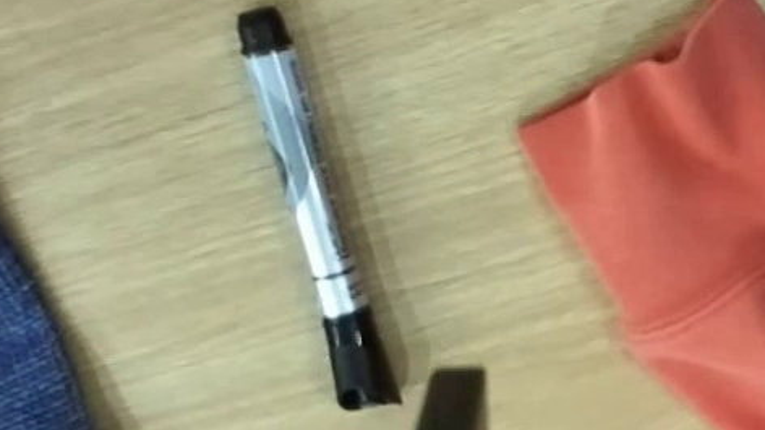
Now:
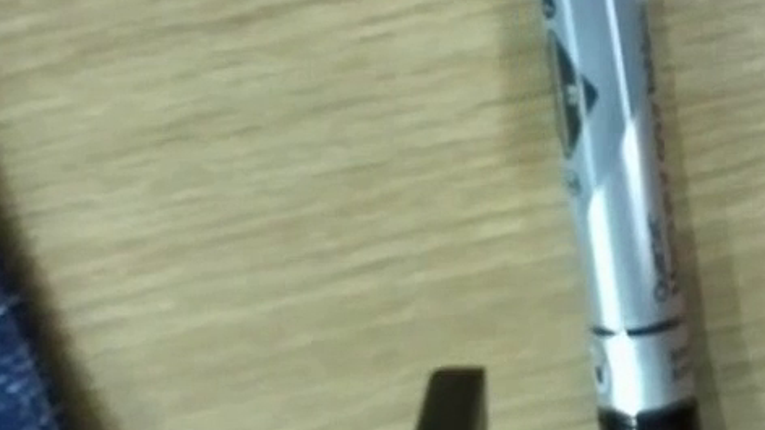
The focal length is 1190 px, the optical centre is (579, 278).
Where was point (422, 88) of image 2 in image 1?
[218, 166]
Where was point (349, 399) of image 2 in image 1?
[201, 322]
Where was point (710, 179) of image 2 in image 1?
[369, 199]
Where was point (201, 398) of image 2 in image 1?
[129, 325]
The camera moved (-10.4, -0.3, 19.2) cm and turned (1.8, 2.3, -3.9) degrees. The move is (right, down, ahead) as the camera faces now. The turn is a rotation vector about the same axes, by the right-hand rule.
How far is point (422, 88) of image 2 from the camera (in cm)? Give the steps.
Same point in image 1: (218, 166)
Lens distortion: small
Corrected for the turn = (218, 166) rotated by (-1.8, -2.3, 3.9) degrees = (174, 176)
Parallax in x = 174 − 422 = -248 px
Pixels from centre = 174 − 579 = -405 px
Depth = (focal length × move right − pixels from centre × move ahead) ÷ parallax = (1190 × (-10.4) − (-405) × 19.2) ÷ (-248) = (-12376 − (-7776)) ÷ (-248) = -4600 ÷ (-248) = 18.5 cm
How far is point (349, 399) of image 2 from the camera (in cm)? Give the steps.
Same point in image 1: (201, 322)
Lens distortion: small
Corrected for the turn = (201, 322) rotated by (-1.8, -2.3, 3.9) degrees = (144, 332)
Parallax in x = 144 − 349 = -205 px
Pixels from centre = 144 − 579 = -435 px
Depth = (focal length × move right − pixels from centre × move ahead) ÷ parallax = (1190 × (-10.4) − (-435) × 19.2) ÷ (-205) = (-12376 − (-8352)) ÷ (-205) = -4024 ÷ (-205) = 19.6 cm
